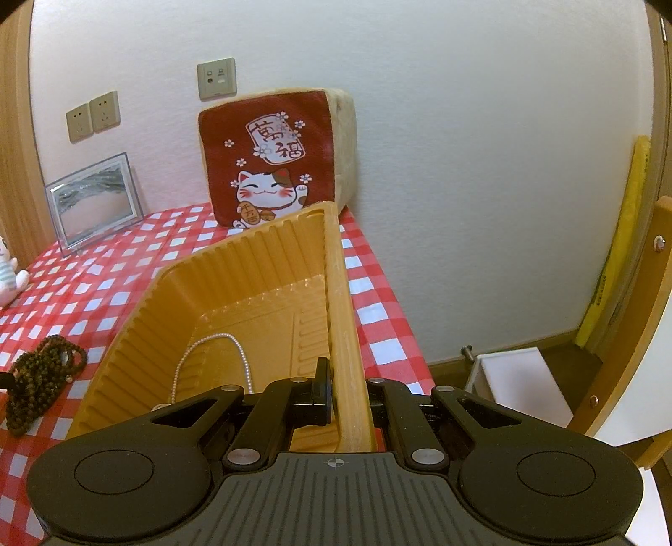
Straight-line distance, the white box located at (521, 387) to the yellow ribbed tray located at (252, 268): 79.3 centimeters.
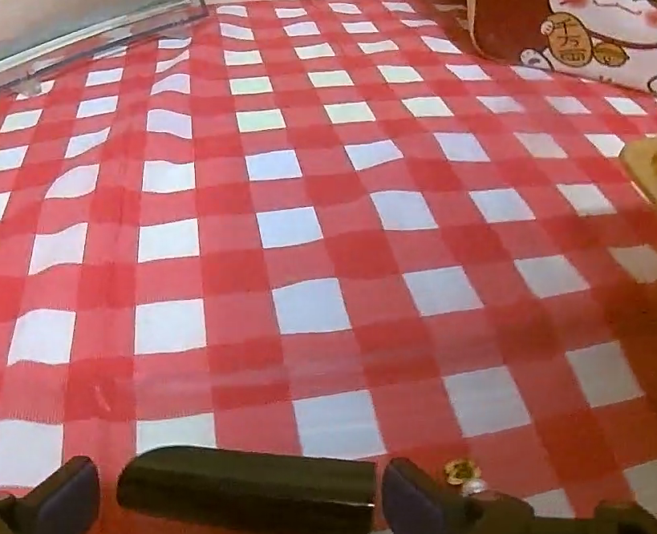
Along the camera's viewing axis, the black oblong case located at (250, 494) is 15.3 centimeters out.
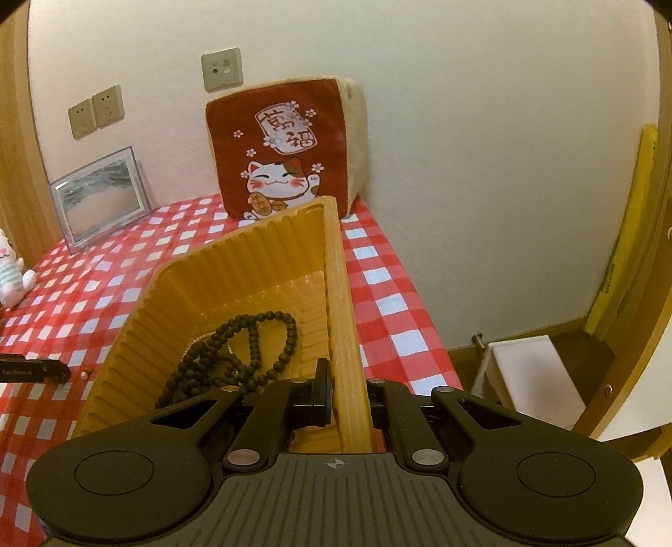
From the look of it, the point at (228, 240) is 30.8 centimeters from the camera.
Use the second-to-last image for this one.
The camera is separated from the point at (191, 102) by 37.8 centimeters.
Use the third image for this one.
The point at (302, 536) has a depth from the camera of 3.8 centimeters.
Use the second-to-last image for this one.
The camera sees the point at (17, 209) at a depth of 29.0 centimeters.
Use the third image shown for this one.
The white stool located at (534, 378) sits 71.9 centimeters from the camera.
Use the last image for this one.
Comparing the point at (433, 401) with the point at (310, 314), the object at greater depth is the point at (310, 314).
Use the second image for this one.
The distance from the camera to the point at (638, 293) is 25.4 centimeters.
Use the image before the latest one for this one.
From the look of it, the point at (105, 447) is 18.6 centimeters from the camera.
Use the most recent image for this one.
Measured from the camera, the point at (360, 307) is 32.4 centimeters away.
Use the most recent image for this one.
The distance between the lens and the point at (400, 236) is 81.9 centimeters.
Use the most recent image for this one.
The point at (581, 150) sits 68.7 centimeters from the camera.
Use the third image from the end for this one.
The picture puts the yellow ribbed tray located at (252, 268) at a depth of 30.1 centimeters.
